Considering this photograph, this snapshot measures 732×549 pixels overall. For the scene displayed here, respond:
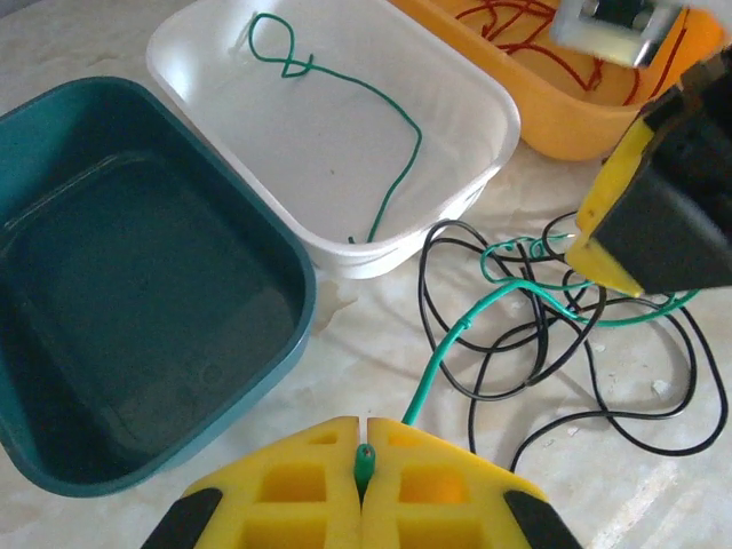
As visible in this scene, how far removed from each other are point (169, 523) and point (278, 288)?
0.782 ft

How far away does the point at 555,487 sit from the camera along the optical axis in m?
0.246

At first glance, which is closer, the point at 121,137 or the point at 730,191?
the point at 730,191

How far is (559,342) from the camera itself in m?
0.280

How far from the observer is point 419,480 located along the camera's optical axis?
0.072m

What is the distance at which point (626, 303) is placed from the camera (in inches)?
11.36

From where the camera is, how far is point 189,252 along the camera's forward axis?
12.07 inches

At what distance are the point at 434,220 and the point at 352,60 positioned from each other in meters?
0.201

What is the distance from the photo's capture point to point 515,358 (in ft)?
0.907

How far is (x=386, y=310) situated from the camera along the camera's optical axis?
291 millimetres

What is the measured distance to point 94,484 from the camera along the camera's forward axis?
192 mm

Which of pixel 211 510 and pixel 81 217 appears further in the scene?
pixel 81 217

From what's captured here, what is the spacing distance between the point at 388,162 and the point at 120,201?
0.649ft

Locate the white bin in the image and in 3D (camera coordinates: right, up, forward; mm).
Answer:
[321,150], at (-28, 97, 342)

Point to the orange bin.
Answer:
(549, 137)

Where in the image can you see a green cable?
[432, 367]

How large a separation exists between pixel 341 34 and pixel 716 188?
0.299 metres

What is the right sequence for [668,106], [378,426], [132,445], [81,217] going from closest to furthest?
[378,426] → [668,106] → [132,445] → [81,217]

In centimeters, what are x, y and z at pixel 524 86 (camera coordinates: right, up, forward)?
(10.8, 12.5, 29.0)

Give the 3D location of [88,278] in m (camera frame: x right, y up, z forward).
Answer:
(-0.182, 0.000, 0.301)
